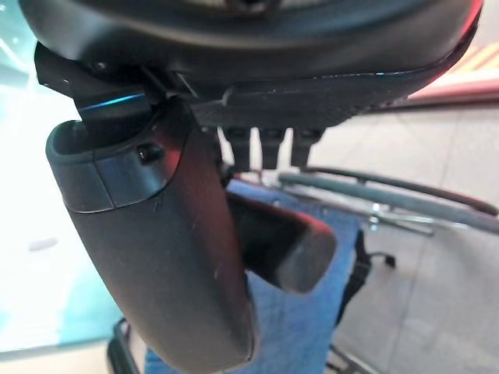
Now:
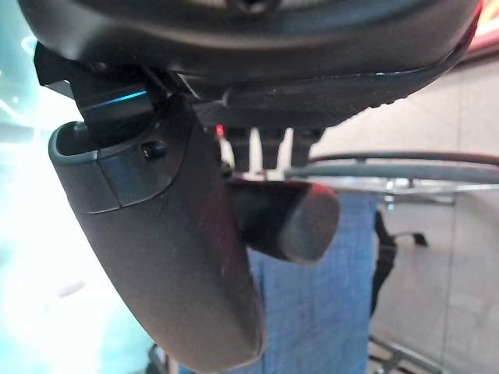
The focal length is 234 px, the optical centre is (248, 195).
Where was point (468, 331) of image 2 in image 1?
[416, 352]
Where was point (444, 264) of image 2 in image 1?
[406, 287]
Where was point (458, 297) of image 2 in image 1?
[412, 319]
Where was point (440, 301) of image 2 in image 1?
[396, 320]
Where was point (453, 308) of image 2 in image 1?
[406, 328]
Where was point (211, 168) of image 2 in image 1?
on the gripper
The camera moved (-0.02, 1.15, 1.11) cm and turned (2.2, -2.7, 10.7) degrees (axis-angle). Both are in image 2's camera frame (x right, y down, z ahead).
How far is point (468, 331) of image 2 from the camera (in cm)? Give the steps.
Match in image 1: (416, 352)
Lens distortion: small
Without the rotation = (416, 352) rotated by (-2.2, 2.7, -10.7) degrees = (467, 334)
Shift in y = 334 - 331 = 3 px, too small to triangulate
Estimated depth: about 57.7 cm
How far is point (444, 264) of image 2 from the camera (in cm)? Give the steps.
Match in image 1: (406, 287)
Lens distortion: small
Without the rotation = (406, 287) rotated by (-2.2, 2.7, -10.7) degrees = (441, 267)
Shift in x = 441 - 444 = -3 px, too small to triangulate
Estimated depth: about 62.4 cm
